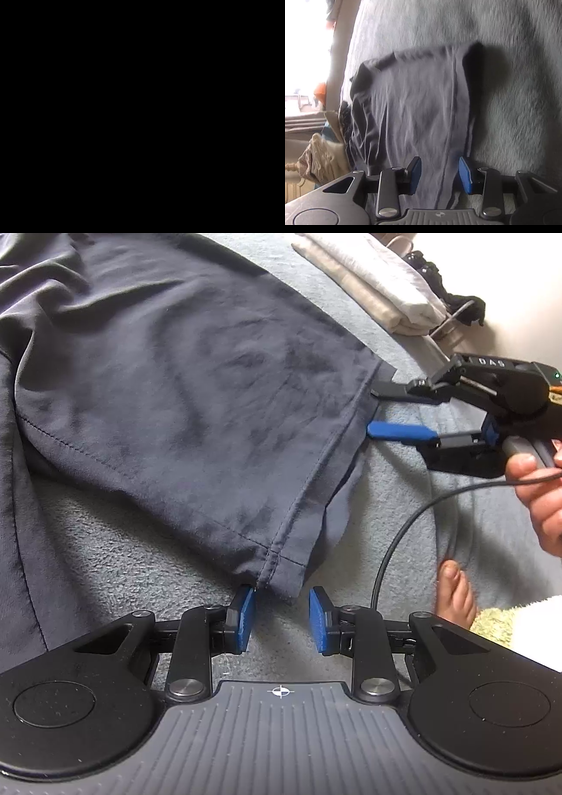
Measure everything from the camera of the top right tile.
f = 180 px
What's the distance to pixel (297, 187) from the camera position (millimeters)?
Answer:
I'd estimate 1280 mm.
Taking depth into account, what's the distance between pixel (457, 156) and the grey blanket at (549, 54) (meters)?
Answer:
Looks like 0.121 m.
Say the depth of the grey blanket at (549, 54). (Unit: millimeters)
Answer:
88 mm or so.
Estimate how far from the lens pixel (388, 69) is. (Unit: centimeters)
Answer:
Close to 30.7 cm.
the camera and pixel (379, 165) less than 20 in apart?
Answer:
Yes
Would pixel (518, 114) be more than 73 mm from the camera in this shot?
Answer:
Yes
